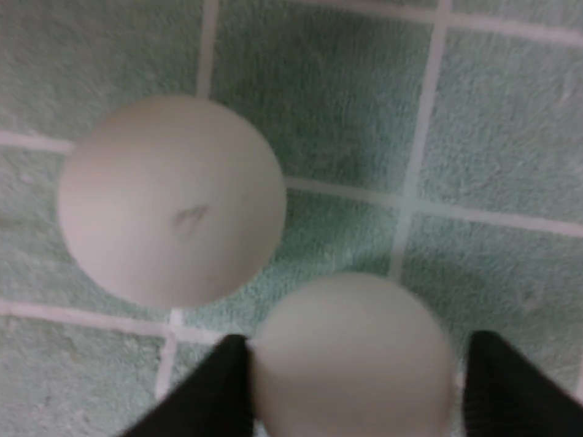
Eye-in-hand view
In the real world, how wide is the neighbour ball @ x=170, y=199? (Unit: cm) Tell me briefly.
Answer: 3.9 cm
